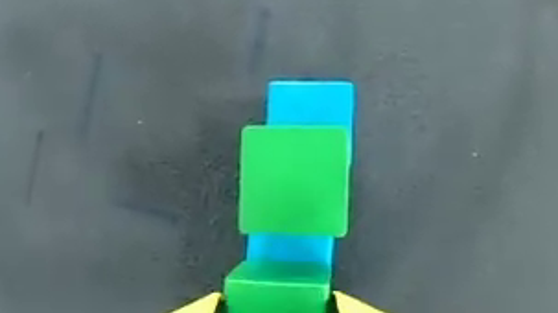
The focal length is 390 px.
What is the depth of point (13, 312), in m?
0.18
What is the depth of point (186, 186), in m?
0.17
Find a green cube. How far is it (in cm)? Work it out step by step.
Location: (291, 162)
Opposite edges: (242, 178), (349, 182)
Size in the image = √((349 − 242)² + (182 − 178)²) = 107 px
Real size ≈ 3.0 cm
Distance from the camera = focal length × real size ÷ size in the image = 390 × 3.0 ÷ 107 = 10.9 cm
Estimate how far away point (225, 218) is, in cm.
17.0
